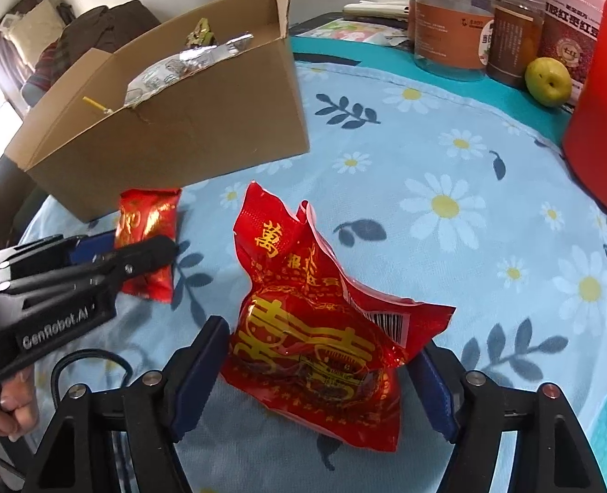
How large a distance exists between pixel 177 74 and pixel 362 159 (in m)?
0.232

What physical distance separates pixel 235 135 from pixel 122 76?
0.290m

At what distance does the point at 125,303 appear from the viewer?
0.535 feet

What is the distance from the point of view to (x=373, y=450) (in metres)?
0.097

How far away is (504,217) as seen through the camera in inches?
5.32

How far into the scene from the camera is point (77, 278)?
0.311 feet

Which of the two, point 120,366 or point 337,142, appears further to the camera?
point 337,142

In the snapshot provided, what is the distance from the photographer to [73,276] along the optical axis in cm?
9.6

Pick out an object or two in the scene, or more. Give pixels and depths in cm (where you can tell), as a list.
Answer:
- small red snack packet (148, 218): 15.6 cm
- apple (548, 81)
- large red snack bag (315, 335): 9.3 cm
- cardboard box (173, 132): 15.2 cm

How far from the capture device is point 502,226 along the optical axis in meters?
0.133

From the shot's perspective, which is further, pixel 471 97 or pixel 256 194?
pixel 471 97

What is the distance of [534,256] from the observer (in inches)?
4.70

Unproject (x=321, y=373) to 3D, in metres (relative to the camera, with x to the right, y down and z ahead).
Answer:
(0.006, 0.046, 0.094)

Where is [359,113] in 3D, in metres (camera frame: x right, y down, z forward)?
(0.043, -0.105, 0.203)

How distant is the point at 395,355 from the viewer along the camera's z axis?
0.275 feet

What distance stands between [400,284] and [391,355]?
2.11 inches

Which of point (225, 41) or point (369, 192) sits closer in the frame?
point (369, 192)

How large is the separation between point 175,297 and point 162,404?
0.101 m
